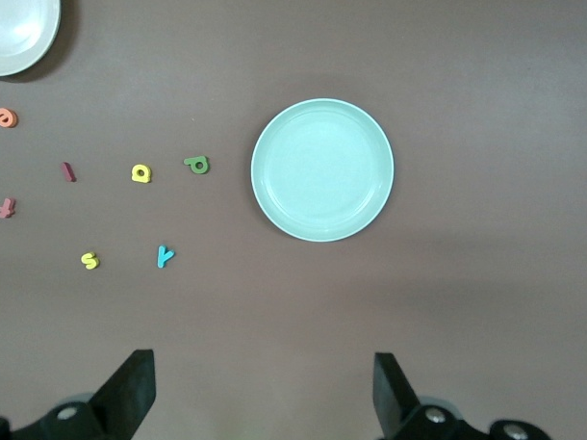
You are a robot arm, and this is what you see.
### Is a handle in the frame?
no

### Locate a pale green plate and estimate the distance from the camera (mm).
(322, 170), 541 mm

